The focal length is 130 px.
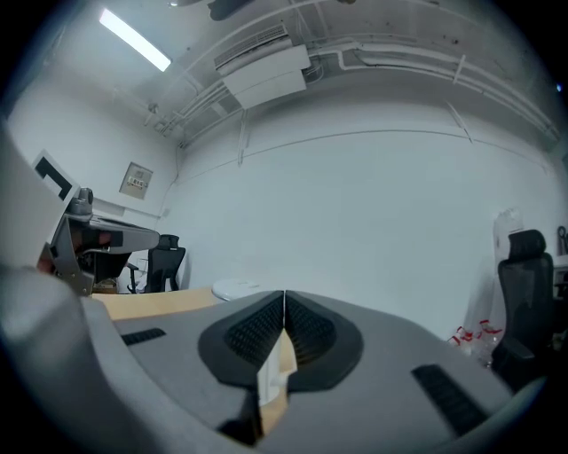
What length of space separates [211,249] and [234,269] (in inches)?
14.31

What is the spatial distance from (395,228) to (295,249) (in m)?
0.670

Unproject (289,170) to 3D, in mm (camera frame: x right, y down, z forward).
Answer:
(33, -464, 1063)

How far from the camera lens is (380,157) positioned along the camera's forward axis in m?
0.805

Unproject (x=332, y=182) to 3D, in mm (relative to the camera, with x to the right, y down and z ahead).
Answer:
(334, -319, 910)

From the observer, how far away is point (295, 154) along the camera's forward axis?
3.539ft

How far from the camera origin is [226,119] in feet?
5.090

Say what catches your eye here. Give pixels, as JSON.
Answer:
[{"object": "strip light", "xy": [133, 40]}]

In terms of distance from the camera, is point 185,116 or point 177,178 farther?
point 177,178

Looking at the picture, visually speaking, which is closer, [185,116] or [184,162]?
[185,116]

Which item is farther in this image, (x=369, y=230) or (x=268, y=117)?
(x=268, y=117)

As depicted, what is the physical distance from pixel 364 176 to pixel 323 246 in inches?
22.17

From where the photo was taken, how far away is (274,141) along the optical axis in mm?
1205

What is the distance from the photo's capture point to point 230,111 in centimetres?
155.4

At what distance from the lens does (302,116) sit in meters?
1.157

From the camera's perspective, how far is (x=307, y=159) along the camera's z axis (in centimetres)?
102.4

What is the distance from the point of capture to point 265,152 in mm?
1212

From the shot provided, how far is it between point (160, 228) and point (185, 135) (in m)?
1.679
